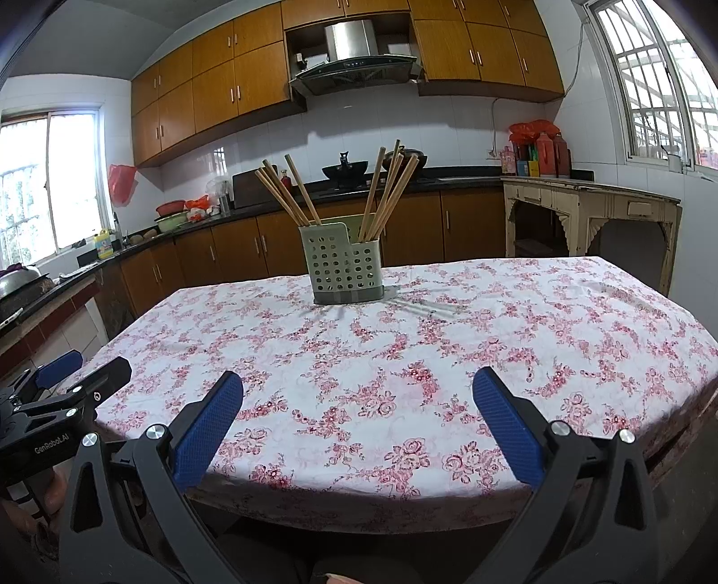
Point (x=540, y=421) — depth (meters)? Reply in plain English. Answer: 0.068m or so.
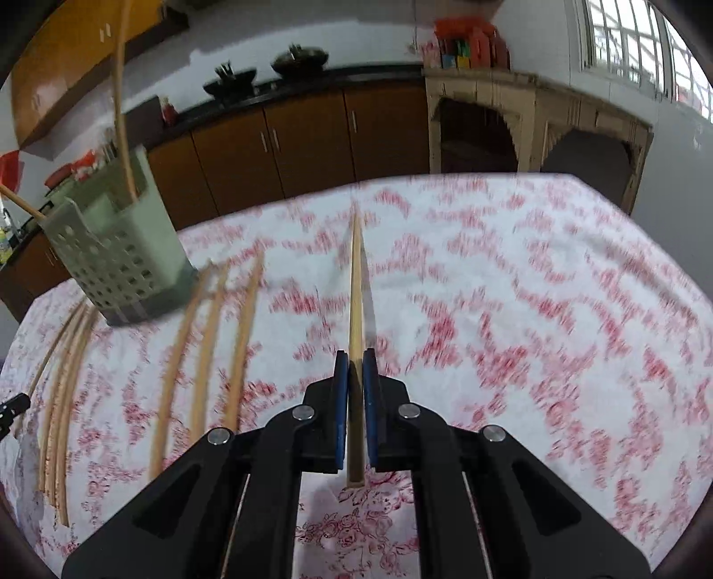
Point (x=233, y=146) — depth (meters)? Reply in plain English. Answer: 1.118m or so.
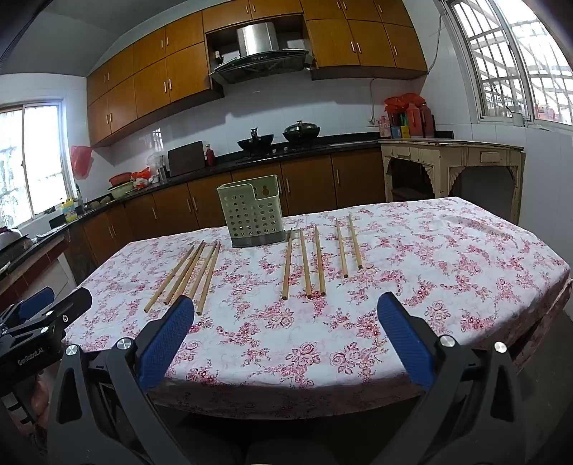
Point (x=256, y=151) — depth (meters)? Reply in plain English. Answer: 1.769m or so.
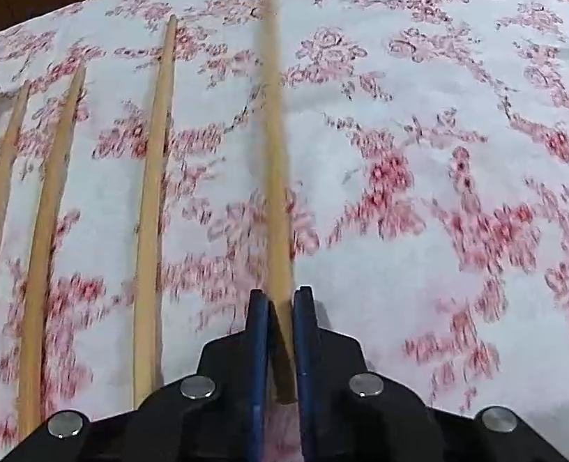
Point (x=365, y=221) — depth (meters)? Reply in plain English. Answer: 0.153m or so.
